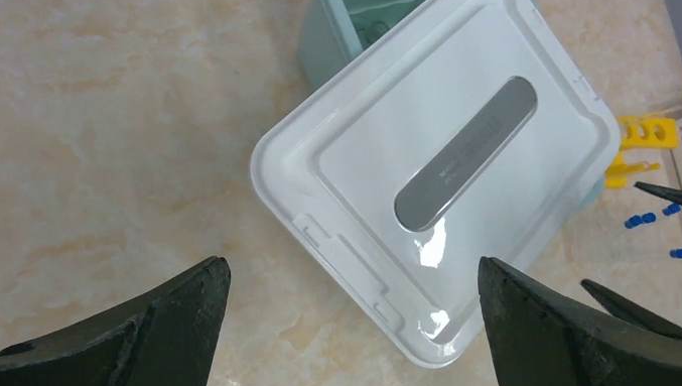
Which is nearest the camera out of point (150, 24) and point (623, 142)? point (150, 24)
In three-dimensional space, how far apart are point (484, 124) and point (187, 374)? 0.295 meters
Which lies at the greater depth: point (197, 34) or point (187, 374)? point (197, 34)
How far away from the viewer does point (484, 124) sit? 0.343 meters
Tell me the distance from the camera to point (667, 277). 0.635 meters
Say the depth of point (608, 88). 0.662 meters
